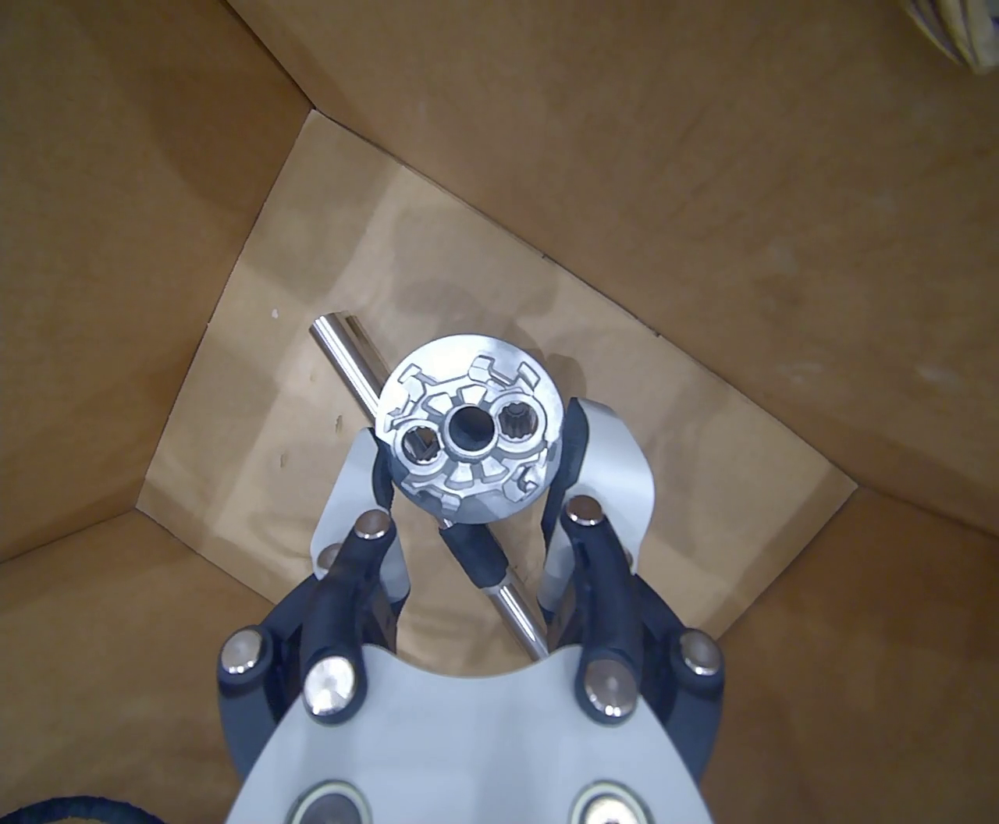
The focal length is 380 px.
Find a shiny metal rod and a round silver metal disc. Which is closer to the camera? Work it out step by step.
Shiny metal rod: at (341, 342), depth: about 15.4 cm
Round silver metal disc: at (470, 416), depth: about 10.9 cm
Compare the depths: 10.9 < 15.4
Closer to the camera: round silver metal disc
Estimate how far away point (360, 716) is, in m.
0.055
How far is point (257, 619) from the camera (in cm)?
18.3
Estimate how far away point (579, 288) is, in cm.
15.5
